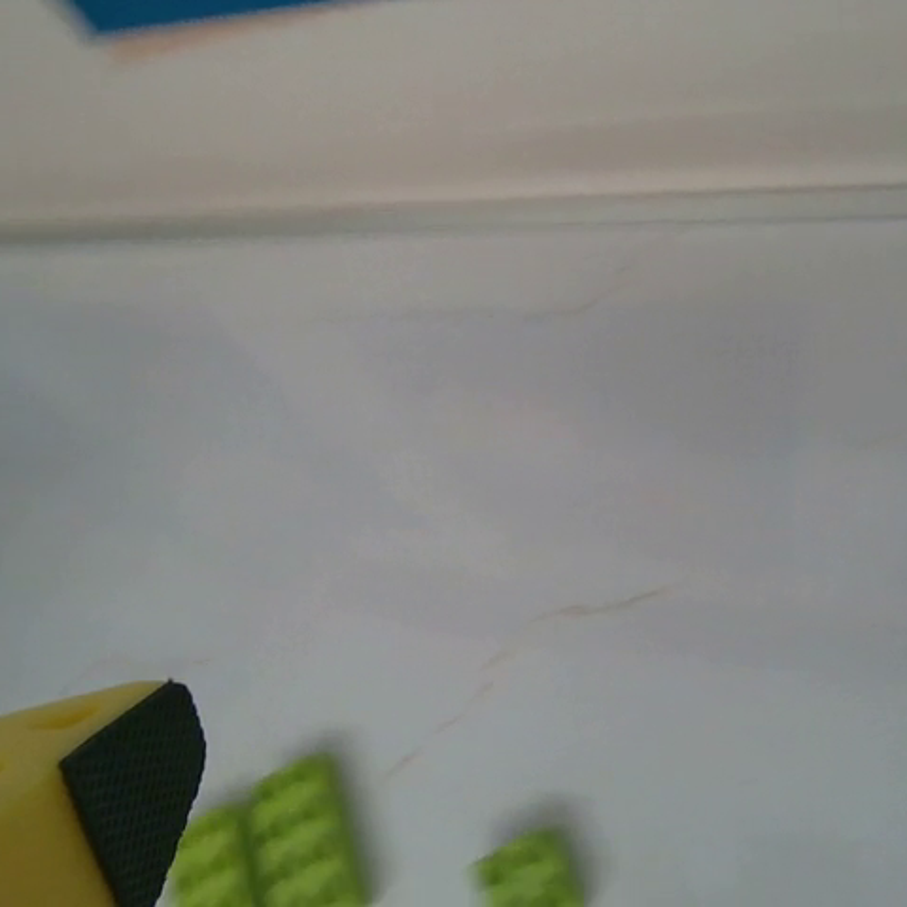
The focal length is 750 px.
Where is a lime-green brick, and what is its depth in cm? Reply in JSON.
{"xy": [210, 870], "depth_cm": 30.4}
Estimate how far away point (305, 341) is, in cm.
45.3
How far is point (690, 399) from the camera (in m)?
0.368
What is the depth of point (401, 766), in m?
0.322
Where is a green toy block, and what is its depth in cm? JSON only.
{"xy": [530, 870], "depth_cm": 27.3}
